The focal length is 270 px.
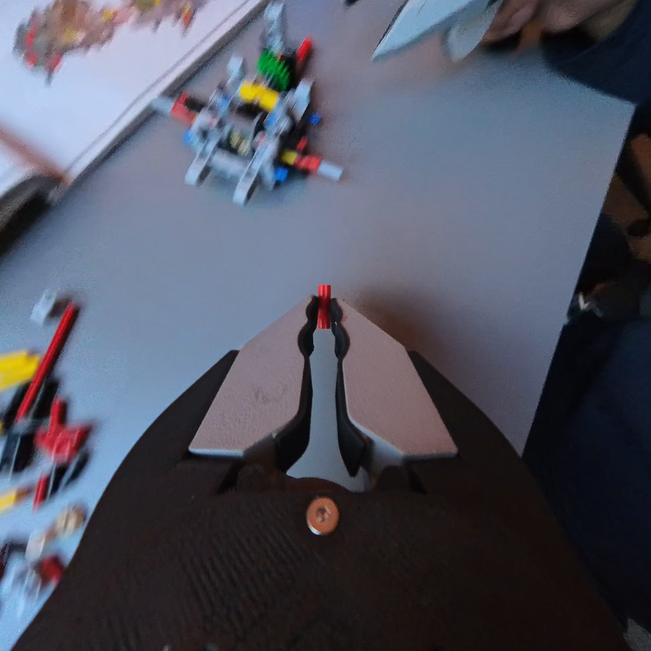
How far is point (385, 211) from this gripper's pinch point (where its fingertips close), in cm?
9.1

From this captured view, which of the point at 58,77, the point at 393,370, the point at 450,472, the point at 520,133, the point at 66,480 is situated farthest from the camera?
the point at 520,133

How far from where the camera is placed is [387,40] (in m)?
0.16

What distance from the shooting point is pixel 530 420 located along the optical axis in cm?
17.7

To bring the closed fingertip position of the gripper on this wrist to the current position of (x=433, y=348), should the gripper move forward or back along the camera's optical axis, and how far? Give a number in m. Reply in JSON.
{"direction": "forward", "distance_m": 0.029}

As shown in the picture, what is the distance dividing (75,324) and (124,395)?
0.170 feet

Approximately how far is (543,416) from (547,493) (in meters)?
0.07

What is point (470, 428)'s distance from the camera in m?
0.07

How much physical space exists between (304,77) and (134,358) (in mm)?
236

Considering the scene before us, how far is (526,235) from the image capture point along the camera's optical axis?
8.01 inches

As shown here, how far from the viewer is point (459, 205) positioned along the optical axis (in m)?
0.20

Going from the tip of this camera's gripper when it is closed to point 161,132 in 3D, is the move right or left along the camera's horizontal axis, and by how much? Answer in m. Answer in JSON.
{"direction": "left", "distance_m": 0.113}

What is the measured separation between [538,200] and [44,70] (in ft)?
1.19

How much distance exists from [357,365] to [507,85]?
29.2 centimetres

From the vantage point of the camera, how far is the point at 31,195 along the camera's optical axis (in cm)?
17.2

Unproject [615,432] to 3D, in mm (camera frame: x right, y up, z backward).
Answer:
(221, -81, -207)

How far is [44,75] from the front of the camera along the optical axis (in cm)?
18.4

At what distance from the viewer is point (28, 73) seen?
7.20 inches

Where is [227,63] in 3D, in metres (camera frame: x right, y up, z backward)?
(-0.074, 0.197, -0.206)

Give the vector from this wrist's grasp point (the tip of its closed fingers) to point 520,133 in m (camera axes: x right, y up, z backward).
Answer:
(0.158, 0.140, -0.068)

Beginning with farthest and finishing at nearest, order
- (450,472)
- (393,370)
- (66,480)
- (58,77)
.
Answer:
(58,77) → (66,480) → (393,370) → (450,472)

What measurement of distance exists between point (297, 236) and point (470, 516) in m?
0.17

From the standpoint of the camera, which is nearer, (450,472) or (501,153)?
(450,472)

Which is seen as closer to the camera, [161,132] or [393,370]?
[393,370]

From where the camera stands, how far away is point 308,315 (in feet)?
0.38

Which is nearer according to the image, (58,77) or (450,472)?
(450,472)

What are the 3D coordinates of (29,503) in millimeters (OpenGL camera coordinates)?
(-154, -93, -142)
